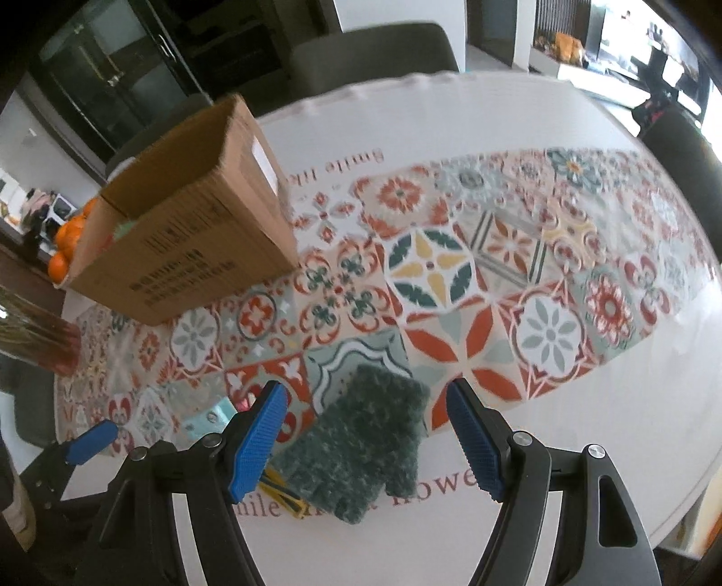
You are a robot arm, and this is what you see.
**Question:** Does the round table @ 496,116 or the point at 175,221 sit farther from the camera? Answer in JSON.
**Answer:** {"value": "round table @ 496,116"}

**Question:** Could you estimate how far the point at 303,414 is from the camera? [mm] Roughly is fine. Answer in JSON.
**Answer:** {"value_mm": 232}

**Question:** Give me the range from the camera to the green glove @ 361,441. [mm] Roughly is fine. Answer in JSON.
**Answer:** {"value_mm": 194}

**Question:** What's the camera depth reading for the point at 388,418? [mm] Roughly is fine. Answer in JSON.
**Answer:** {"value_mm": 190}

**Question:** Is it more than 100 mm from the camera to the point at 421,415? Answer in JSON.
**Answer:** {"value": true}

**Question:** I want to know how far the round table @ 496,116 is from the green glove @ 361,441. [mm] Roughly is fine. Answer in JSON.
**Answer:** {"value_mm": 481}

